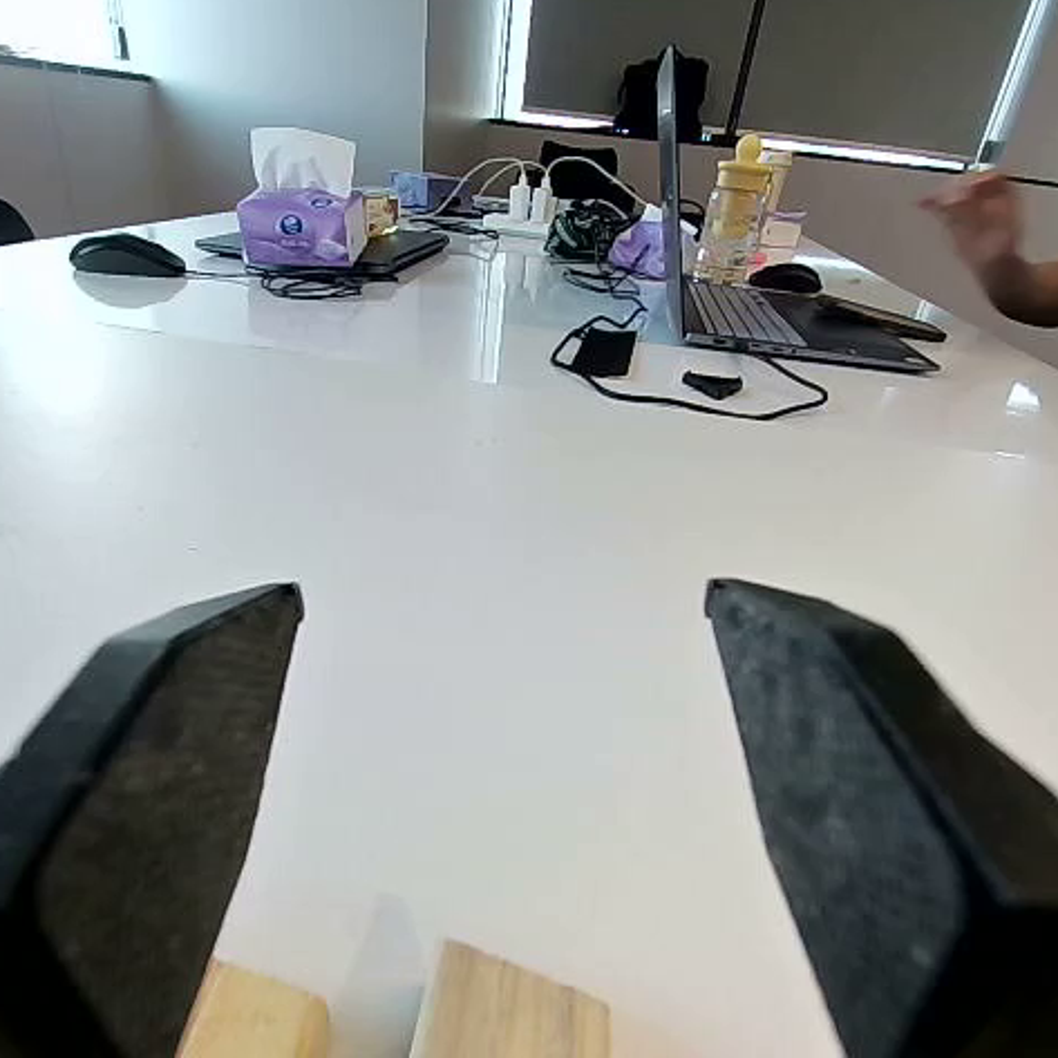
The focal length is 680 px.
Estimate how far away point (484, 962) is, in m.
0.13
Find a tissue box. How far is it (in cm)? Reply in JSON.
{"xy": [296, 229], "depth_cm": 70.8}
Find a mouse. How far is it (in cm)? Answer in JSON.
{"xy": [106, 253], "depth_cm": 66.3}
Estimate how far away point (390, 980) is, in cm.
14.7
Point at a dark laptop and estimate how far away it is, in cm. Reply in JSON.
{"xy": [723, 318], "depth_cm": 72.1}
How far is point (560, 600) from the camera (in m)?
0.27
